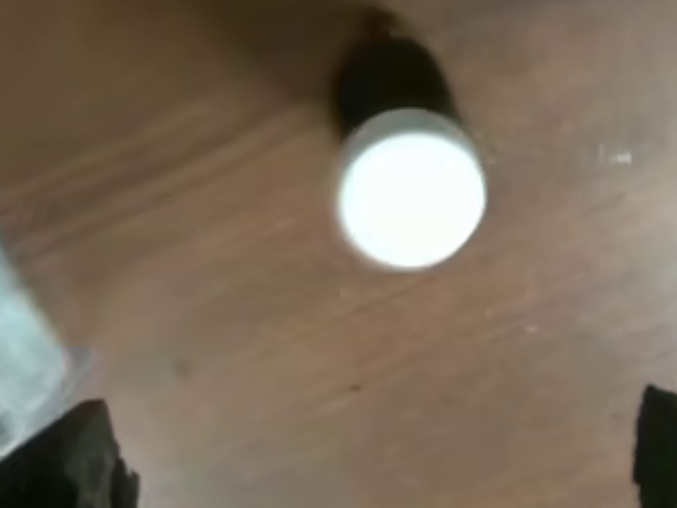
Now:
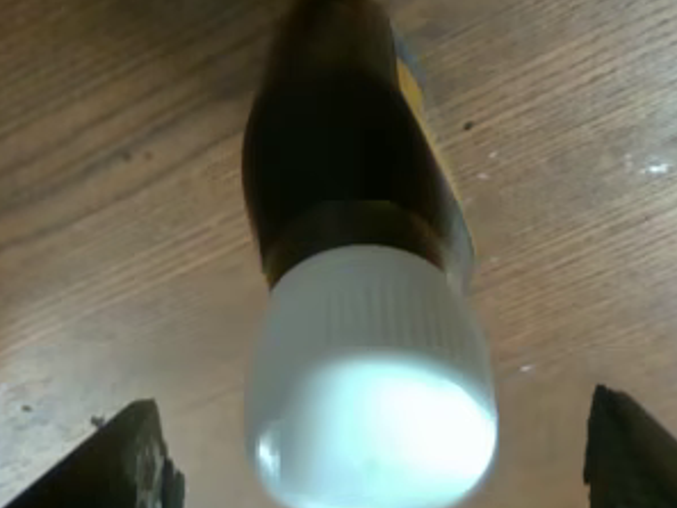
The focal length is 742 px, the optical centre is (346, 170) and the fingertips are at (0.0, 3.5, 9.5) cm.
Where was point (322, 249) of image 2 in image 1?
[375, 114]
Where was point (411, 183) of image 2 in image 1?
[436, 98]
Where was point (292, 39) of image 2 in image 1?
[357, 44]
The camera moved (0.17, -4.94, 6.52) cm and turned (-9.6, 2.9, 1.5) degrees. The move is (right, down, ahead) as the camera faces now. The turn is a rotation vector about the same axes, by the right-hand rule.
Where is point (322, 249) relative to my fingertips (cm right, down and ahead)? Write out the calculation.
Match in image 1: (375, 114)
Lens distortion: small
Without the rotation = (375, 114) rotated by (9.6, -2.9, -1.5) degrees = (334, -14)
Parallax in y = -14 - 249 = -263 px
Pixels from centre = -14 - 170 = -184 px
Depth = (focal length * move down - pixels from centre * move ahead) / parallax = (742 * (-4.94) - (-184) * 6.52) / (-263) = (-3665.48 - (-1199.68)) / (-263) = -2465.8 / (-263) = 9.4 cm
Right of the camera = (x - centre x) * depth / focal length = (322 - 346) * 9.4 / 742 = -0.3 cm
Down from the camera = (y - centre y) * depth / focal length = (249 - 170) * 9.4 / 742 = 1.0 cm
Offset = (right, down, depth) - fingertips = (-0.3, 1.0, 9.4) - (0.0, 3.5, 9.5) = (-0.3, -2.5, -0.1) cm
Is that point where the fingertips would close? no
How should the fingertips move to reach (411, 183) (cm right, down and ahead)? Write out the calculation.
Match in image 1: (436, 98)
Lens distortion: small
Without the rotation = (436, 98) rotated by (9.6, -2.9, -1.5) degrees = (397, -32)
Parallax in y = -32 - 183 = -215 px
Pixels from centre = -32 - 170 = -202 px
Depth = (focal length * move down - pixels from centre * move ahead) / parallax = (742 * (-4.94) - (-202) * 6.52) / (-215) = (-3665.48 - (-1317.04)) / (-215) = -2348.44 / (-215) = 10.9 cm
Right of the camera = (x - centre x) * depth / focal length = (411 - 346) * 10.9 / 742 = 1.0 cm
Down from the camera = (y - centre y) * depth / focal length = (183 - 170) * 10.9 / 742 = 0.2 cm
Offset = (right, down, depth) - fingertips = (1.0, 0.2, 10.9) - (0.0, 3.5, 9.5) = (1.0, -3.3, 1.4) cm
Is that point where the fingertips would close? no
